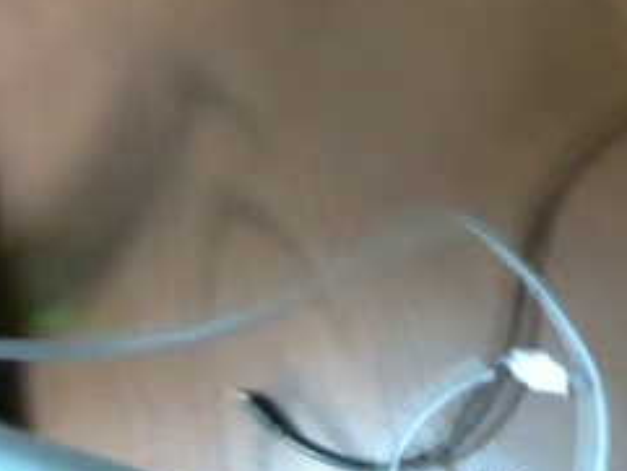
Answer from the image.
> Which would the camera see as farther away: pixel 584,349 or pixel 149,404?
It's pixel 149,404.
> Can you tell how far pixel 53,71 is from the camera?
Its depth is about 0.593 meters.
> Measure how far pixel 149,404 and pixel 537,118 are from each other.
Looks like 0.244 meters.
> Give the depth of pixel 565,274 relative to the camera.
That's 0.353 meters.
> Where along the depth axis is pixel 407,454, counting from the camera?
The camera is 0.364 meters from pixel 407,454.
